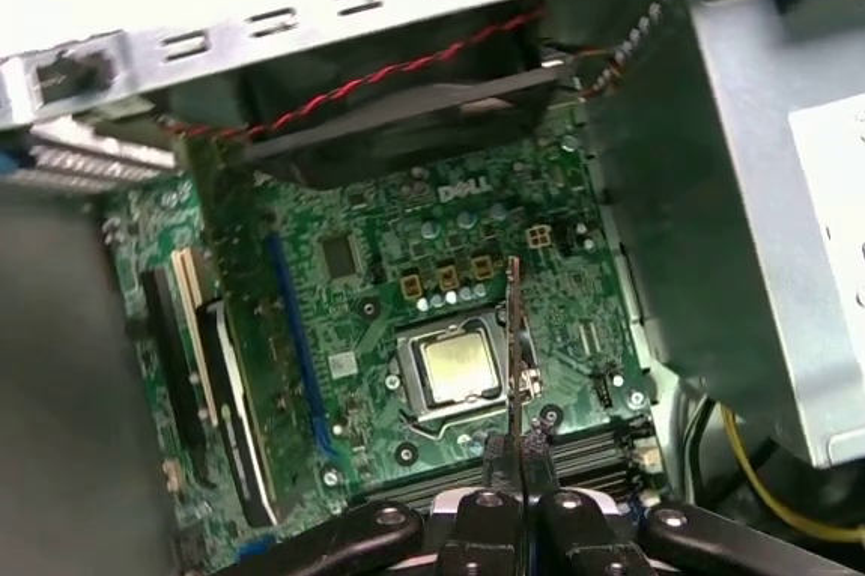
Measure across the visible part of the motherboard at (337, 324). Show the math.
Physical size ≈ 24.5 cm
Endpoints: (142, 370), (617, 259)
Size in the image = √((617 − 142)² + (370 − 259)²) = 488 px
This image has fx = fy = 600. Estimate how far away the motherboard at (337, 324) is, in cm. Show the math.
Distance from the camera = focal length × physical size / size in the image = 600 × 24.5 / 488 = 30.1 cm
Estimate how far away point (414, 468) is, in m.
0.30
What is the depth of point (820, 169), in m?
0.16
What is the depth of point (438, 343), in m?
0.29
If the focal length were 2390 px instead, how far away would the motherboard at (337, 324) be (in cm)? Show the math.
Distance from the camera = focal length × physical size / size in the image = 2390 × 24.5 / 488 = 120.0 cm
